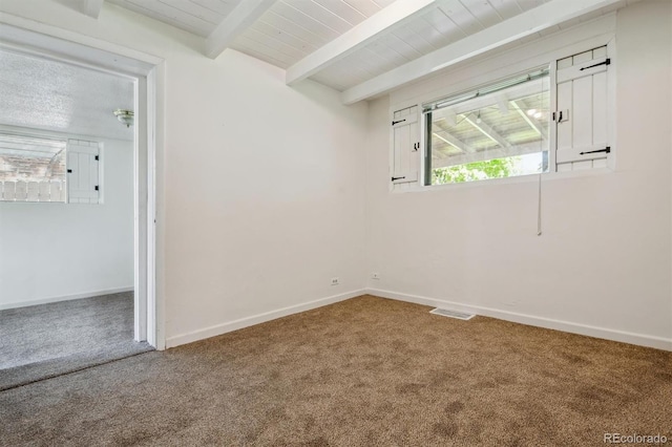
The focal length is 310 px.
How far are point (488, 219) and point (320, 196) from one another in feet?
6.06

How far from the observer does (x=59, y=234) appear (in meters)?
4.32

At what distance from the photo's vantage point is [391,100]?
4.01m

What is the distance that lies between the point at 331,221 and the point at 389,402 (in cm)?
240

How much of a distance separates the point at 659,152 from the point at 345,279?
3.11m

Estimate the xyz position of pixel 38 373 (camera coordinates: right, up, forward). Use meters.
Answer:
(-1.96, -0.99, 2.06)

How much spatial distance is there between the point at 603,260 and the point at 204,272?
335cm

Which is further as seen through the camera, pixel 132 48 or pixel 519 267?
pixel 519 267

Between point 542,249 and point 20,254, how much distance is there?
6103mm

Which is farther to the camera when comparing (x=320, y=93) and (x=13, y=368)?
(x=320, y=93)

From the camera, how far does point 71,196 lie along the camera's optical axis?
4.45 meters

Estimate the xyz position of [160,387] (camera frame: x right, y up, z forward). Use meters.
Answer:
(-1.05, -0.98, 1.86)

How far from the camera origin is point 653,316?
238cm

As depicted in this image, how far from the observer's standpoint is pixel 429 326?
2.91 m

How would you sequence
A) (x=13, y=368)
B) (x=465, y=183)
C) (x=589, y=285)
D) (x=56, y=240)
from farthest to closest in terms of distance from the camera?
(x=56, y=240), (x=465, y=183), (x=589, y=285), (x=13, y=368)

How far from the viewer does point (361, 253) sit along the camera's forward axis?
4.25 m

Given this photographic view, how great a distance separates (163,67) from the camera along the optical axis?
248 centimetres

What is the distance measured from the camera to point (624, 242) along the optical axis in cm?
249

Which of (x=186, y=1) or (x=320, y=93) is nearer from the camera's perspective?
(x=186, y=1)

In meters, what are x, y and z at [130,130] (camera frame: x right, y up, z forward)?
(-2.93, 1.33, 4.46)

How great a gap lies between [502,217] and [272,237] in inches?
91.6

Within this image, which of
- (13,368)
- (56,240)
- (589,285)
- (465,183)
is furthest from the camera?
(56,240)

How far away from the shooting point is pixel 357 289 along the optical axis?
13.7 feet
